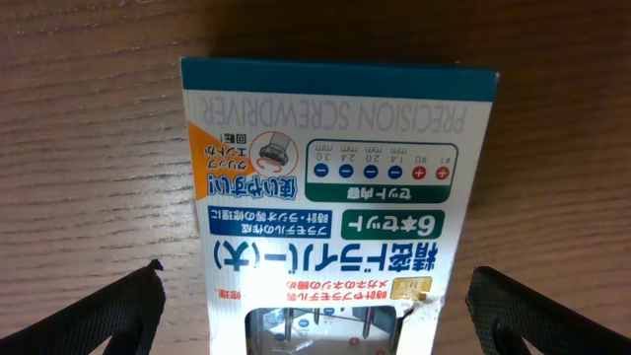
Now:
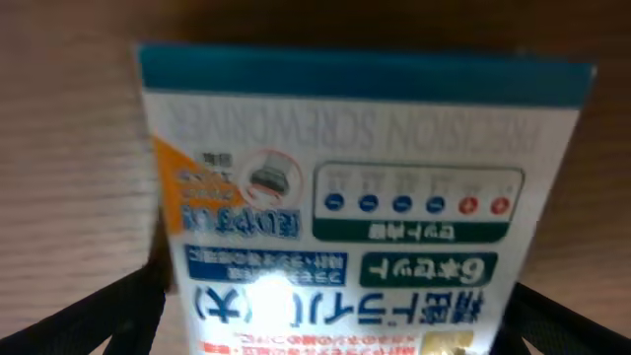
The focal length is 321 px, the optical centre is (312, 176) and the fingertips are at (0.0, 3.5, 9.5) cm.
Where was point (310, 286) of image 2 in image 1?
[303, 238]
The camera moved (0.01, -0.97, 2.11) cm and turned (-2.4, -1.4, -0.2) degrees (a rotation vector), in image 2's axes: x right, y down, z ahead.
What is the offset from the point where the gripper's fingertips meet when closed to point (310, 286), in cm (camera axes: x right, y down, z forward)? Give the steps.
Match in image 1: (303, 238)
Lens distortion: small
Corrected for the turn = (303, 238) rotated by (2.4, 1.4, 0.2) degrees = (311, 224)
Shift in y = 224 - 286 = -62 px
Pixels from centre = 224 - 176 = 48 px
Depth = (focal length * move down - pixels from centre * move ahead) / shift = (321 * (-0.97) - 48 * 2.11) / (-62) = (-311.37 - 101.28) / (-62) = -412.65 / (-62) = 6.7 cm
Right of the camera = (x - centre x) * depth / focal length = (310 - 312) * 6.7 / 321 = 0.0 cm
Down from the camera = (y - centre y) * depth / focal length = (286 - 176) * 6.7 / 321 = 2.3 cm
From the fingertips = (right, down, depth) - fingertips = (0.0, 2.3, 6.7) - (0.0, 3.5, 9.5) = (0.0, -1.2, -2.8) cm
Between the fingers? no
